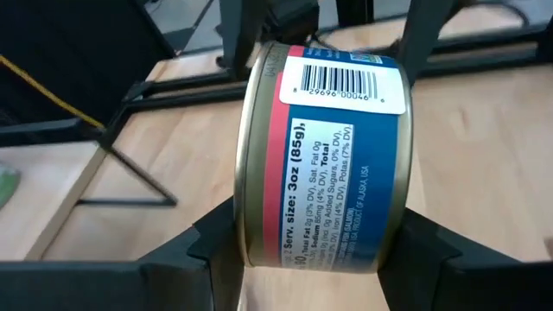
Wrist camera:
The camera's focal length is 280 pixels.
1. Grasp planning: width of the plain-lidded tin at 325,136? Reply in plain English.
Around 1.7in, I'd say.
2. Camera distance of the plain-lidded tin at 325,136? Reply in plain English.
Depth: 2.7in.
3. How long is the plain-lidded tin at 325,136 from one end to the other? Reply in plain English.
close to 2.6in
